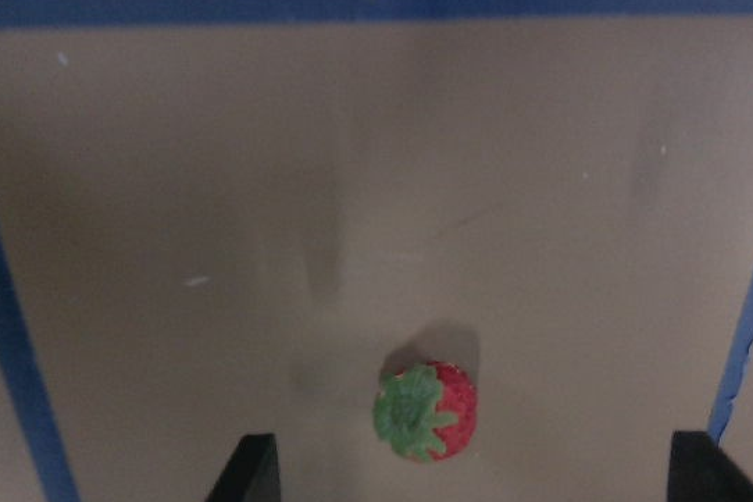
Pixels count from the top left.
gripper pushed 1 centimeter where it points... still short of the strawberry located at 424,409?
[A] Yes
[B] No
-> A
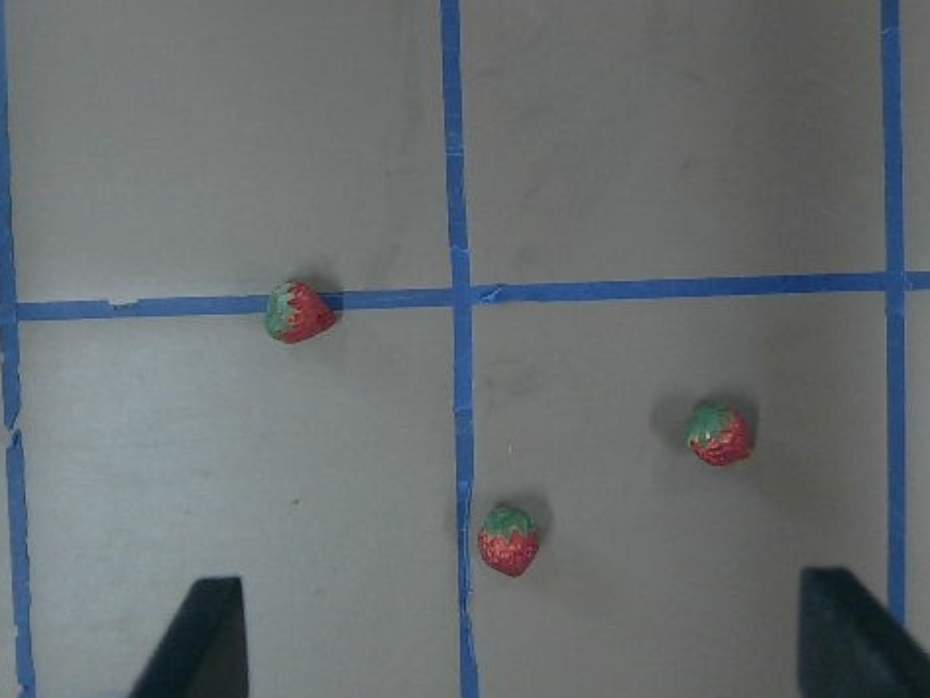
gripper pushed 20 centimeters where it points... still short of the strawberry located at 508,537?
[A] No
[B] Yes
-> B
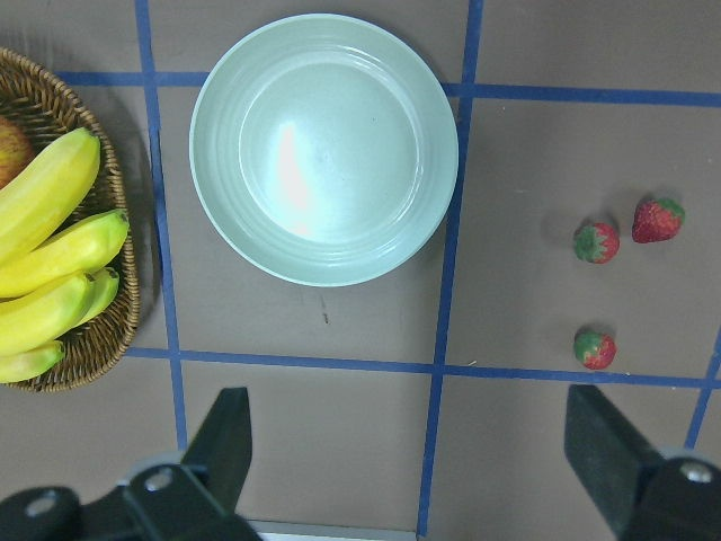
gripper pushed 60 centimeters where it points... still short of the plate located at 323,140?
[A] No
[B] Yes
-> A
